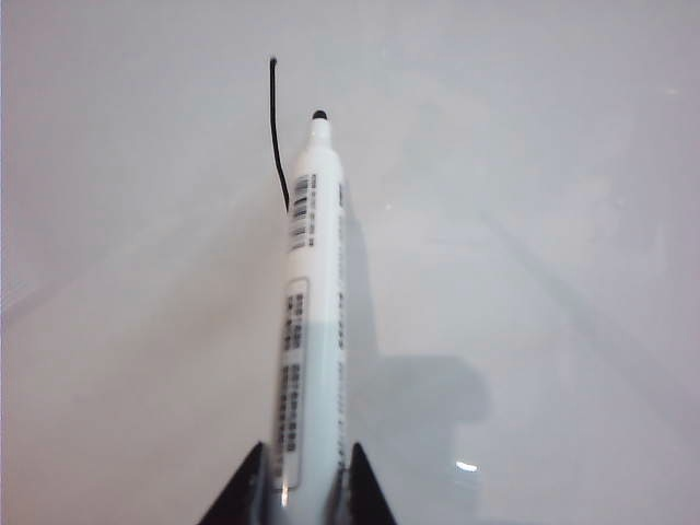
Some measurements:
1. If I'm looking through this camera, how far away is point (305, 503) in centimetres?
8.5
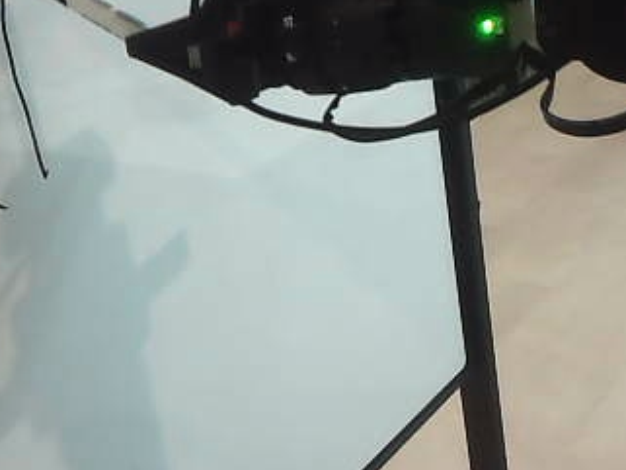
2. If I'm looking through this camera, how far away is point (133, 412) in centimetres?
63.2
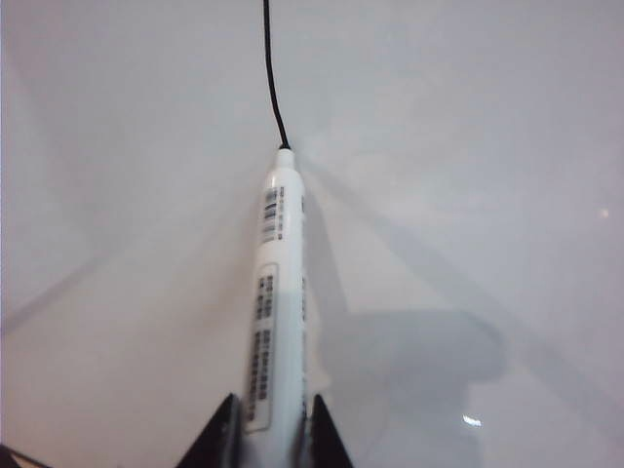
3. If I'm looking through this camera, how far away is the white pen @ (278, 293) in centimetres?
11.6
